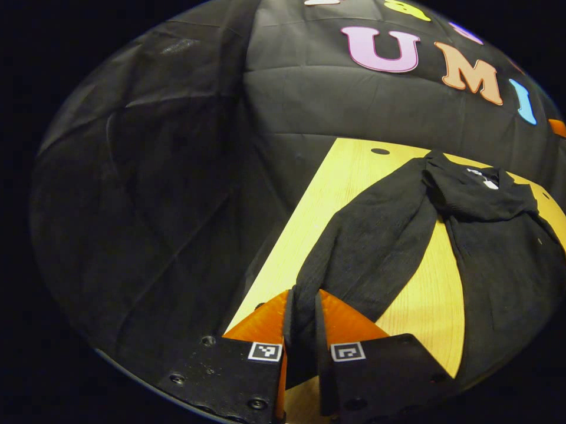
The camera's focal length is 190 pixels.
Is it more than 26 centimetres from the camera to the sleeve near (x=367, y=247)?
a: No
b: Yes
a

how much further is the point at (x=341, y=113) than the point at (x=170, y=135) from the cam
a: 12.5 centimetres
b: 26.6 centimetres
b

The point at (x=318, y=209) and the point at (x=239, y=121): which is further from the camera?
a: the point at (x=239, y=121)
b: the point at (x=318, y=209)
a

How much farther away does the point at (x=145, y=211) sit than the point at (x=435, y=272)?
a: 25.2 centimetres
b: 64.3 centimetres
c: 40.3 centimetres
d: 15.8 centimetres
d

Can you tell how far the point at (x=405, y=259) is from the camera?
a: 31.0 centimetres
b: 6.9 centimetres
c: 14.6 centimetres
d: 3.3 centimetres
c

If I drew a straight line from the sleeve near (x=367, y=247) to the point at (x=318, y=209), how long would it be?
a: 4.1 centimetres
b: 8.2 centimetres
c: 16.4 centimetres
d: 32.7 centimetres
b

